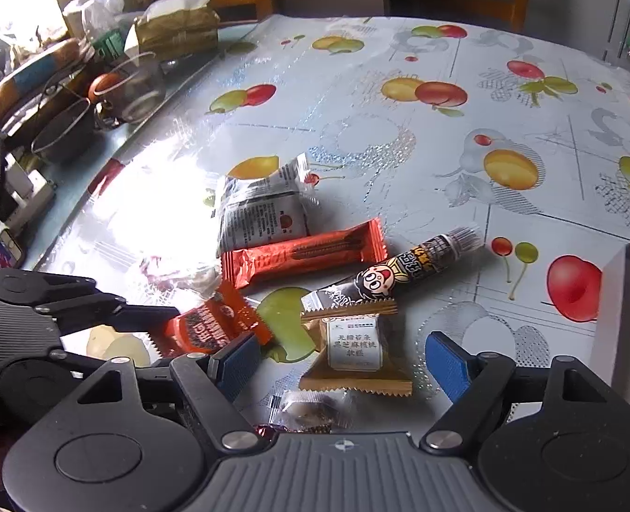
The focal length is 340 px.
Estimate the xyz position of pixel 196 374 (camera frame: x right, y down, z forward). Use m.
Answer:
(-0.031, 0.030, 0.083)

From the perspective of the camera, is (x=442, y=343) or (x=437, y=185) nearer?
(x=442, y=343)

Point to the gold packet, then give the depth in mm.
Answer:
(355, 349), 180 mm

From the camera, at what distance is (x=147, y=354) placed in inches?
9.34

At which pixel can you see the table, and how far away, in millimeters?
(429, 130), 313 millimeters

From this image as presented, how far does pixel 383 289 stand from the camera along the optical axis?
21.7cm

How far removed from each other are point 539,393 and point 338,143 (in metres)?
0.294

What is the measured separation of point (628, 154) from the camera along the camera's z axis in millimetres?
251

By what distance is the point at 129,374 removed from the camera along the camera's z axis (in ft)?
0.248

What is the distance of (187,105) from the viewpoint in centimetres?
43.3

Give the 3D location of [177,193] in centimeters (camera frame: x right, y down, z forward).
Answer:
(-14.2, -6.3, 33.1)

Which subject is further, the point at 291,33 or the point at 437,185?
the point at 291,33

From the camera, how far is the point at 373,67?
0.403 meters

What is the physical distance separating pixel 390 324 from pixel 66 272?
0.330 m

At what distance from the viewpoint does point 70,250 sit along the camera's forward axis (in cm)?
32.0

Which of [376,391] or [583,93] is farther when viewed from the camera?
[583,93]

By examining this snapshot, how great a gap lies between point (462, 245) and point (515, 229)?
0.059 m

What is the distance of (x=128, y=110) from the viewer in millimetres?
413

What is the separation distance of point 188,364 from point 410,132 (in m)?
0.303
